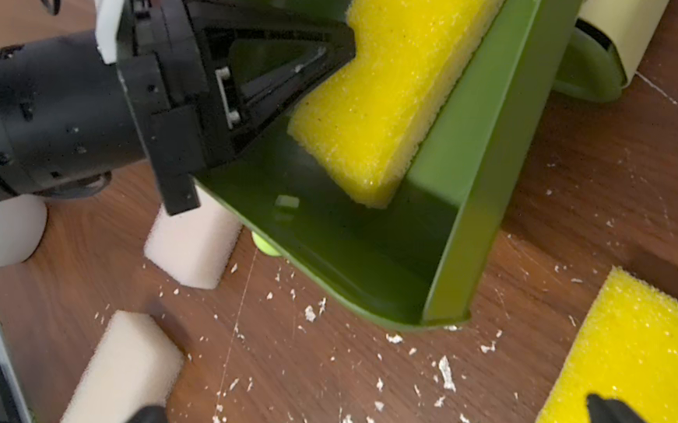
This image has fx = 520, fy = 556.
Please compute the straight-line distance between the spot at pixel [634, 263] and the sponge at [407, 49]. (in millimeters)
approx 143 millimetres
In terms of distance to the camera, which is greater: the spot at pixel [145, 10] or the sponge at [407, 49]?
The sponge at [407, 49] lies farther out.
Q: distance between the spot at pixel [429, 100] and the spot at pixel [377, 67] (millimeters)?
They're about 31 millimetres apart.
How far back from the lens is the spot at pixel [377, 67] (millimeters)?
Depth: 250 millimetres.
